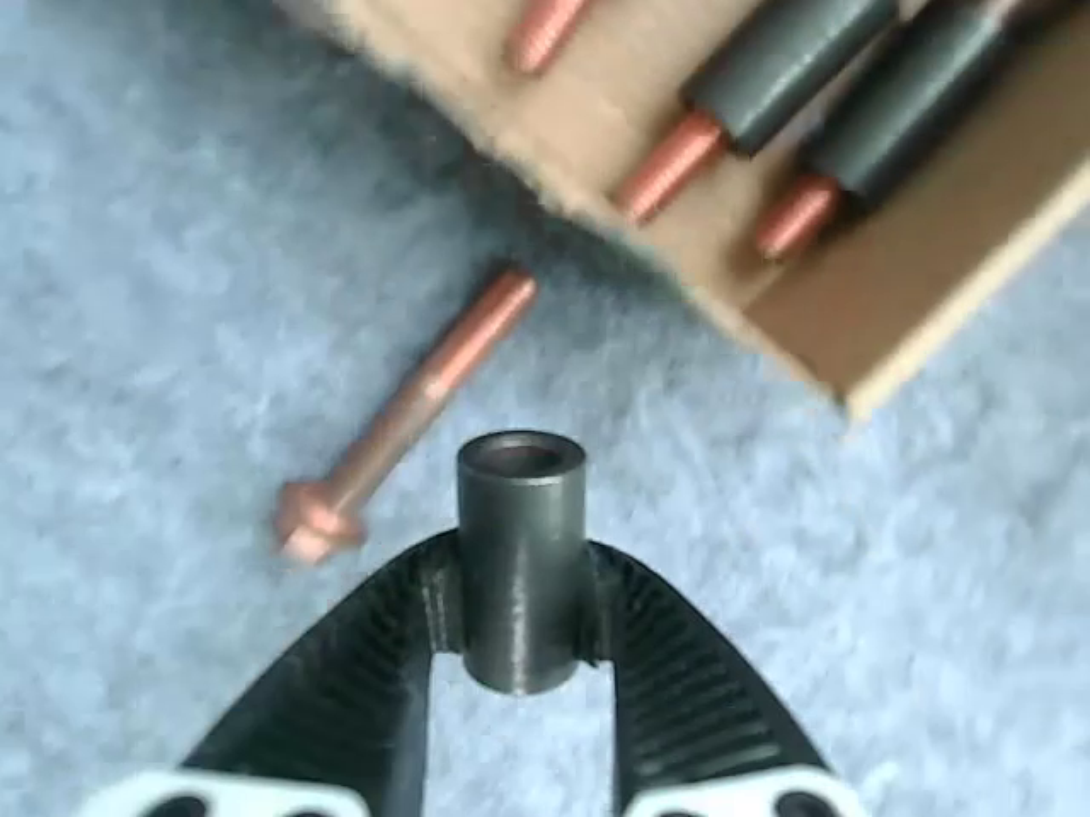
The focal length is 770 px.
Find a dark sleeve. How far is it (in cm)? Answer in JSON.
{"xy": [523, 513], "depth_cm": 10.4}
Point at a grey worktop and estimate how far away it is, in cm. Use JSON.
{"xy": [155, 256], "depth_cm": 14.9}
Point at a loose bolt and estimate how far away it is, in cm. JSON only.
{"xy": [411, 424], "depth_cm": 15.3}
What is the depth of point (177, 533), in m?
0.168
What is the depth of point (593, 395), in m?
0.162
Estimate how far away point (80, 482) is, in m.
0.163
